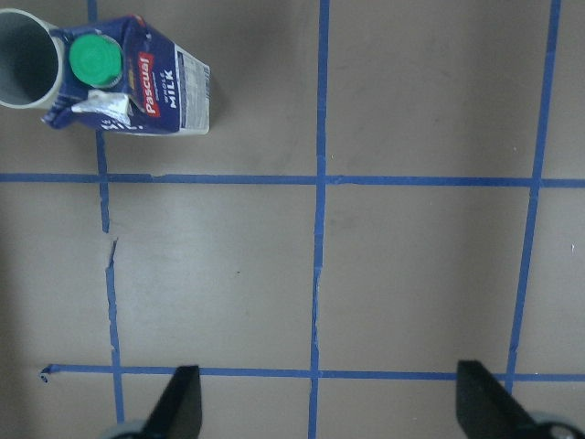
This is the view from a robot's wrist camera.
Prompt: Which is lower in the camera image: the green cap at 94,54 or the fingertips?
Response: the fingertips

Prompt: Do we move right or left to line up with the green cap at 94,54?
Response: left

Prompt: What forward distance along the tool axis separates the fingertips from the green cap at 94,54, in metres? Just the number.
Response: 0.120

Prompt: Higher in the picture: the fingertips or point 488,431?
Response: the fingertips

